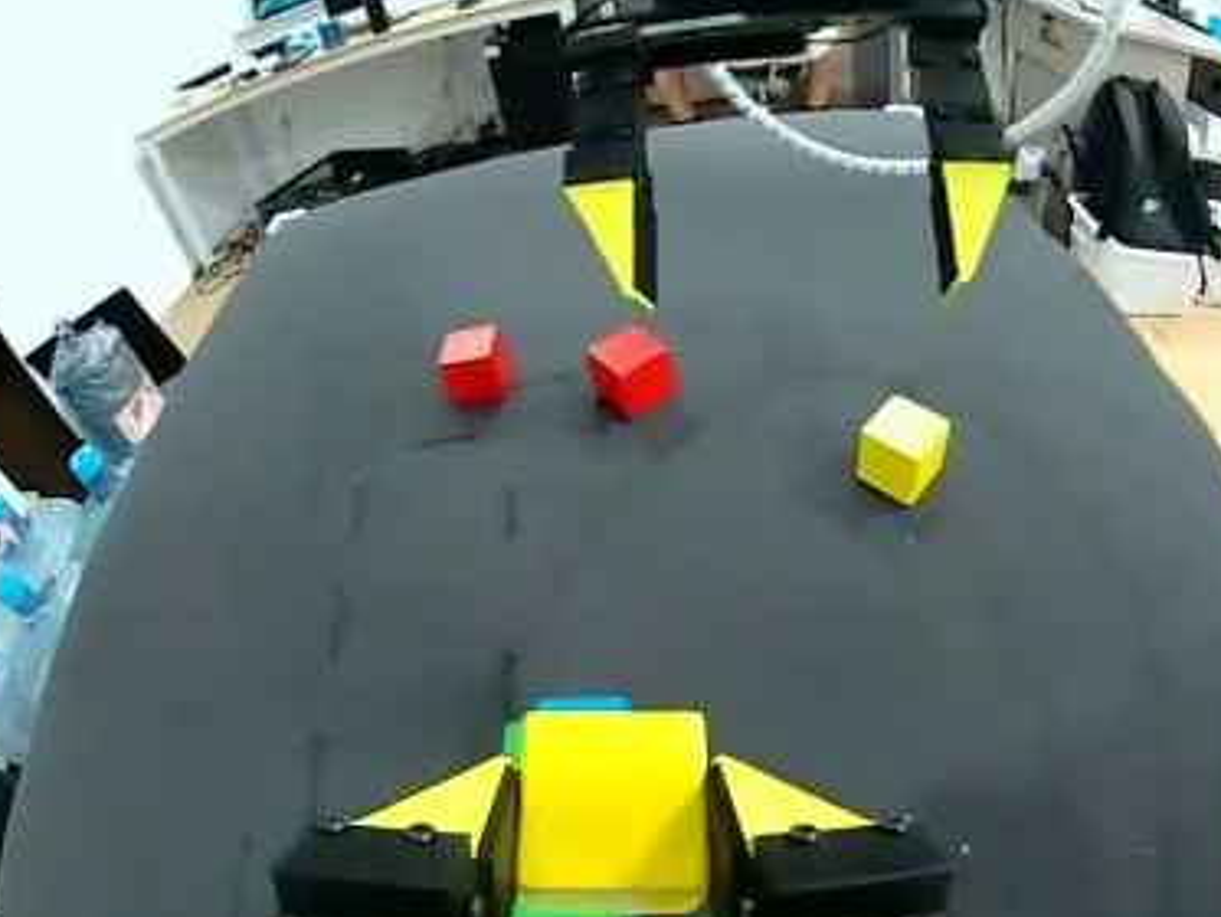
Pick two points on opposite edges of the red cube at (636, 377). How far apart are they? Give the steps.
Actual size ~ 4.1 cm
Edges: (618, 335), (650, 411)
Apparent size = sqrt((650 - 618)**2 + (411 - 335)**2) = 82 px
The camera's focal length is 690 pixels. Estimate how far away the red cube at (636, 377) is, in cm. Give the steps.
Distance = focal length * actual size / apparent size = 690 * 4.1 / 82 = 34.5 cm
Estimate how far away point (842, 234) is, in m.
0.434
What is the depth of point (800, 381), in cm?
34.7
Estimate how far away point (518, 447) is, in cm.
35.1
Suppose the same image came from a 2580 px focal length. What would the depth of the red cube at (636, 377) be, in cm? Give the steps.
Distance = focal length * actual size / apparent size = 2580 * 4.1 / 82 = 129.0 cm
